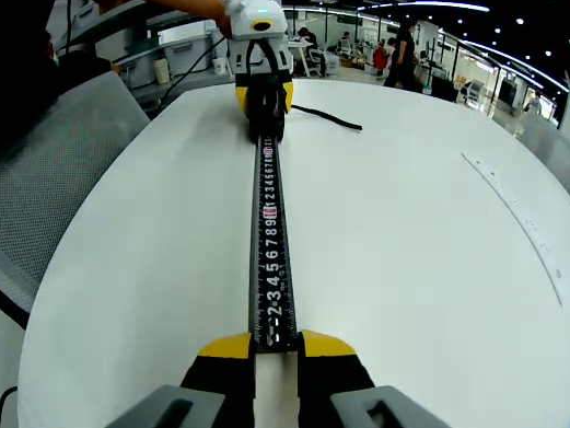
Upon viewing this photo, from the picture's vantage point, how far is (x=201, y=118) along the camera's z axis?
1.254ft

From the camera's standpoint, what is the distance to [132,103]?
36.9 cm

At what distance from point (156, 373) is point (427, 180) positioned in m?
0.326

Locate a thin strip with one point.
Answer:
[516, 218]

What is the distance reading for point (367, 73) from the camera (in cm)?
442.8

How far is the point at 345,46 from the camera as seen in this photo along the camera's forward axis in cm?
460.3

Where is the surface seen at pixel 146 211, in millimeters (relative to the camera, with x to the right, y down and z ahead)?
(-141, -4, 205)

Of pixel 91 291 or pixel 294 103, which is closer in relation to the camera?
pixel 91 291

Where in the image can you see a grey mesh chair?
[47,163]

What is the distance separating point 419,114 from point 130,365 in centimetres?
63.6

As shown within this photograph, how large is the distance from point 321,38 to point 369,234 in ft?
20.770

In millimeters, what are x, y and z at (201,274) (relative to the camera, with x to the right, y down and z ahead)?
(-61, 44, 157)

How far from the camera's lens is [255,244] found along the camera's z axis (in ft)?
0.513

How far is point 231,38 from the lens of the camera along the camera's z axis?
0.266 meters

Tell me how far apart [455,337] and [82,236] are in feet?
1.167

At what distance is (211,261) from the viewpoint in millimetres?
166

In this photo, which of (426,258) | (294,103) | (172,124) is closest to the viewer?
(426,258)

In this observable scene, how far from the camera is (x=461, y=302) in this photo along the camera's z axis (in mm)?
133

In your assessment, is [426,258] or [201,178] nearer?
[426,258]
